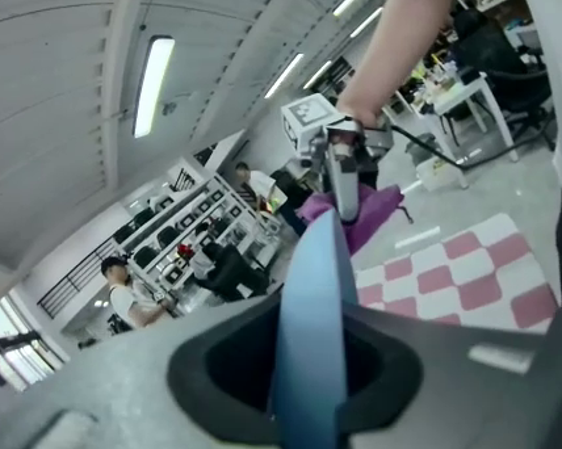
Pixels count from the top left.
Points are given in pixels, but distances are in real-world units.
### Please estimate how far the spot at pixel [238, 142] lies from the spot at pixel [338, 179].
approx 17.6 feet

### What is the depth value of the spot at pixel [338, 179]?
Estimated at 0.8 feet.

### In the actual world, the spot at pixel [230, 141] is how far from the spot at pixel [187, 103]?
~7.1 feet

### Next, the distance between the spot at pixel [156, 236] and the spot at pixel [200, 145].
Just about 7.7 feet.

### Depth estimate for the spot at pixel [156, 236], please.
That's 8.4 feet.

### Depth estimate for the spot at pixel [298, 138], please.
The camera is 0.9 feet from the spot at pixel [298, 138].

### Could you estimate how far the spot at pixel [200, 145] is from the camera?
Roughly 12.8 feet from the viewpoint.

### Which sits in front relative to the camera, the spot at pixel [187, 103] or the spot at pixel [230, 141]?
It looks like the spot at pixel [187, 103] is nearer.

